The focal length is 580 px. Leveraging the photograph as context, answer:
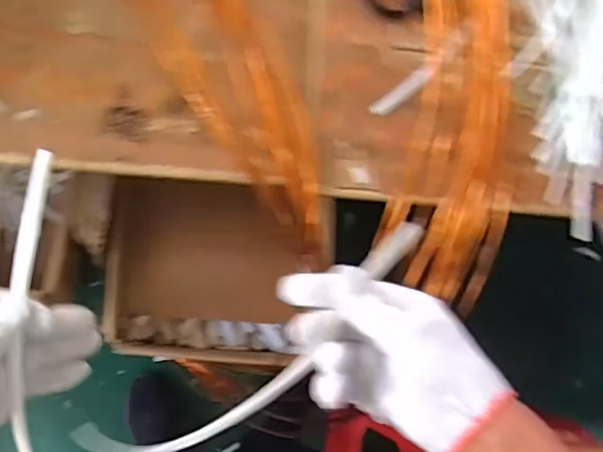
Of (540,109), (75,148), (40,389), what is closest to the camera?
(40,389)

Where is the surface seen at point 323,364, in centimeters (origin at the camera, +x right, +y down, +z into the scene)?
(1.3, 9.7, 40.8)

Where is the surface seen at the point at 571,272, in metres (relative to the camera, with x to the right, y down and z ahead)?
(0.770, 0.149, 1.889)

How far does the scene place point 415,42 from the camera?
2.316 ft

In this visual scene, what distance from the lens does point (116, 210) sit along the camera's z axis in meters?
0.817

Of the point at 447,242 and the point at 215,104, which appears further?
the point at 447,242

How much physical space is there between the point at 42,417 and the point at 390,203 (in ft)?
3.061

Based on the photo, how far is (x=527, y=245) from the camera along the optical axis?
1.997m

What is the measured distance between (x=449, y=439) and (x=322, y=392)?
0.084m

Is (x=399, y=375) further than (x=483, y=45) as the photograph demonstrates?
No

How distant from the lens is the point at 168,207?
32.46 inches

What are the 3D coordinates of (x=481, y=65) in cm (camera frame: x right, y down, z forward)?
(19.3, -17.5, 72.3)

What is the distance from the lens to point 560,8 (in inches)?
30.27

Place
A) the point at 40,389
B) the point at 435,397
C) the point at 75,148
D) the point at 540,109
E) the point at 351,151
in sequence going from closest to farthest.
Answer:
the point at 435,397 → the point at 40,389 → the point at 75,148 → the point at 351,151 → the point at 540,109

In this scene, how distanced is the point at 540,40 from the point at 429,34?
13.8 centimetres

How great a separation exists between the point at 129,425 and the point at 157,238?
25.12 inches

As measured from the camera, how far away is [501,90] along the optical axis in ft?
2.383

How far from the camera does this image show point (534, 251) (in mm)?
1976

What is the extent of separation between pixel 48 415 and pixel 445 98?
1.023 metres

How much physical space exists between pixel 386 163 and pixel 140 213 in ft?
1.173

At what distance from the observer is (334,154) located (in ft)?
2.201

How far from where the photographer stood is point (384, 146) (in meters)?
0.684

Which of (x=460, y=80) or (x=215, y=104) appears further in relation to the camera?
(x=460, y=80)
